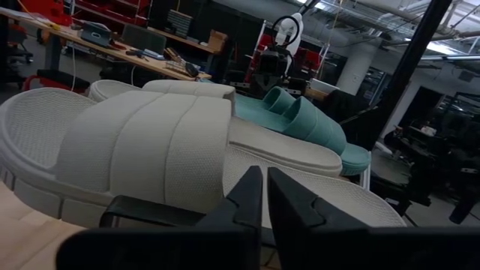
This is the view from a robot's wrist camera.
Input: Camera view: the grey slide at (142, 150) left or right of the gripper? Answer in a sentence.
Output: Relative to the gripper, the grey slide at (142, 150) is on the left.
